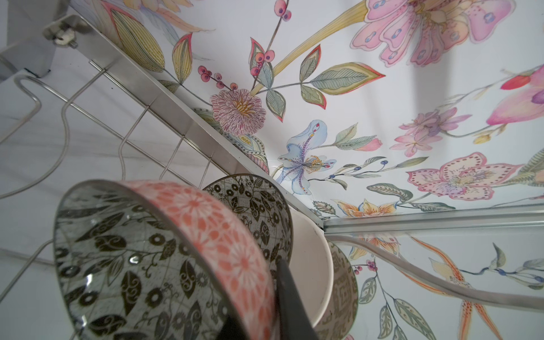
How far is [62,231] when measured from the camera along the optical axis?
81 mm

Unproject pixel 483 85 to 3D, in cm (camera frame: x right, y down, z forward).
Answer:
(25.9, -8.6, 22.5)

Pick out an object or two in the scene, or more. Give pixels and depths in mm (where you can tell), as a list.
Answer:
- black-and-white bowl (259, 203): 194 mm
- pink-patterned bowl (206, 223)

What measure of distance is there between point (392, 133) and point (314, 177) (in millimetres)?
182

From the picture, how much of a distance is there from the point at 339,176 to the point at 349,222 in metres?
0.224

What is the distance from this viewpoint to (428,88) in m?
0.238

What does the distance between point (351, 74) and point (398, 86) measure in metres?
0.063

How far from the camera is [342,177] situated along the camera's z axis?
42.6cm

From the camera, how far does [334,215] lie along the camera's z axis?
589mm

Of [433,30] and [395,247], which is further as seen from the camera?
[395,247]

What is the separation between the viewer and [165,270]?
0.359 ft

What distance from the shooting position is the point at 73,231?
0.084 m

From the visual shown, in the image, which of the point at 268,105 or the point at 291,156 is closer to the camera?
the point at 268,105

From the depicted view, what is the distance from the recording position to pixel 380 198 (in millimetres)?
469

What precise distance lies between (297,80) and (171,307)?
246mm

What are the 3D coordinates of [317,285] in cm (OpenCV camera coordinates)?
(4.8, 10.7, 17.7)

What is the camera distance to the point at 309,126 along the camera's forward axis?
31.4cm

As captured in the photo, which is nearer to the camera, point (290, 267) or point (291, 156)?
point (290, 267)
